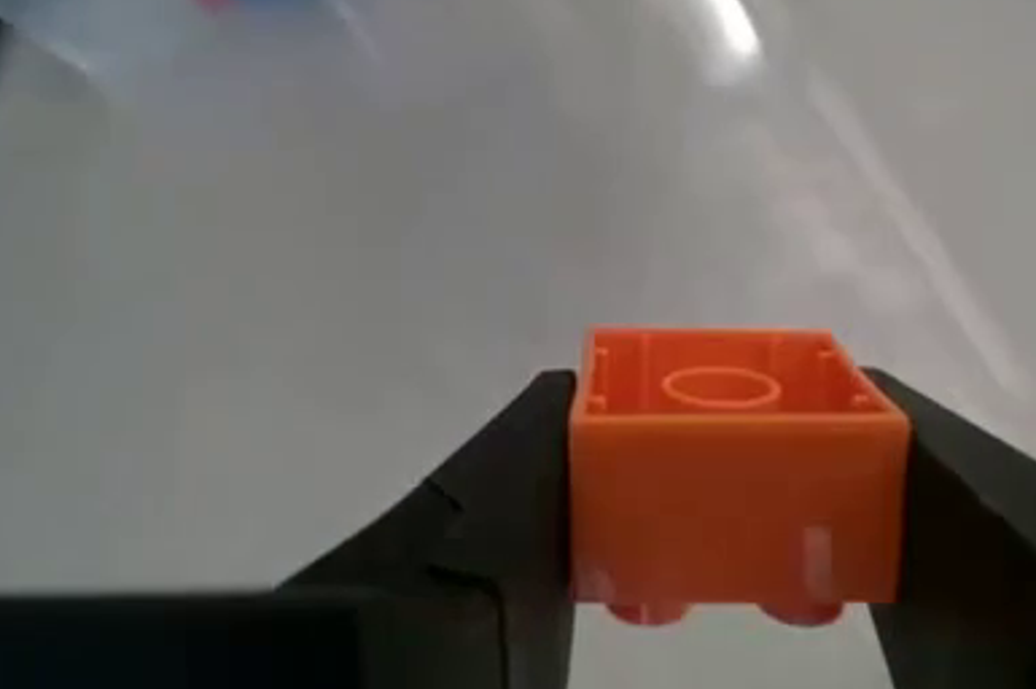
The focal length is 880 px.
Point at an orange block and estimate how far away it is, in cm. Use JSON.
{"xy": [738, 469], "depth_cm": 8.4}
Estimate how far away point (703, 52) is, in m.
0.337
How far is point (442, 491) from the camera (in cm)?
7.4
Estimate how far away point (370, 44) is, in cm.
41.5
